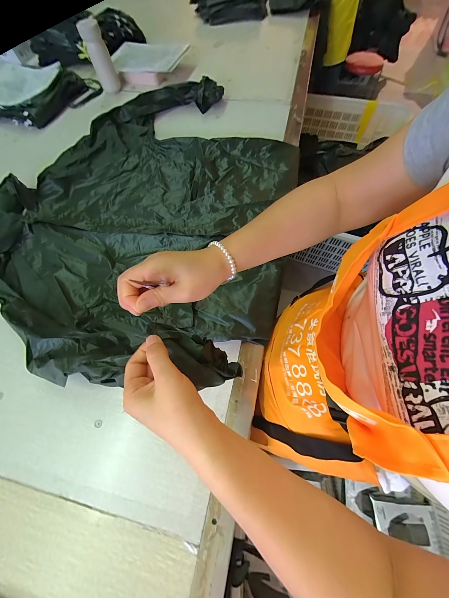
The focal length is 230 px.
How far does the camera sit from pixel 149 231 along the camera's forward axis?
0.584m

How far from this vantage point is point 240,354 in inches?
18.98

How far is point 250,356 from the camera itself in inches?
18.96

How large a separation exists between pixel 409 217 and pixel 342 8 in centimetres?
236.6

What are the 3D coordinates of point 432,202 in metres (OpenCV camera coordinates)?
(0.151, -0.070, 0.166)

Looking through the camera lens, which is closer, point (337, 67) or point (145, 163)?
point (145, 163)

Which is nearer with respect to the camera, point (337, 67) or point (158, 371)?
point (158, 371)

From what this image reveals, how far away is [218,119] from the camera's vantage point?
820 mm

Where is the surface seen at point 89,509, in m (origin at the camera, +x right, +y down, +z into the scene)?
(-0.229, 0.358, 0.389)

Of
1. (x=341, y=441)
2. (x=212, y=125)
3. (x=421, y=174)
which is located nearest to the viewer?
(x=421, y=174)

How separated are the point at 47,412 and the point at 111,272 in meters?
0.315

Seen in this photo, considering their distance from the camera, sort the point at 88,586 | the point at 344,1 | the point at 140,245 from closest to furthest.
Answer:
the point at 88,586 → the point at 140,245 → the point at 344,1

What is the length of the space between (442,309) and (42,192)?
871mm

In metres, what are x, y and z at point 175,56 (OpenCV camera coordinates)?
(-0.203, -1.006, 0.950)

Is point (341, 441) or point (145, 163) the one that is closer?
point (341, 441)

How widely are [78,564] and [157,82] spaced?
54.24 inches

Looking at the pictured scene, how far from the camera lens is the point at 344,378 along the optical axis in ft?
0.857

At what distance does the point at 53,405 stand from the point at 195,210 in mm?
546

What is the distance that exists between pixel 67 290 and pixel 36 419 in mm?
271

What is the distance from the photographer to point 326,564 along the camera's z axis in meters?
0.168

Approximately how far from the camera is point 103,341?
0.414 m

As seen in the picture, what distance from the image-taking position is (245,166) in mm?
685

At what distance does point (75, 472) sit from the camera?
0.413 meters
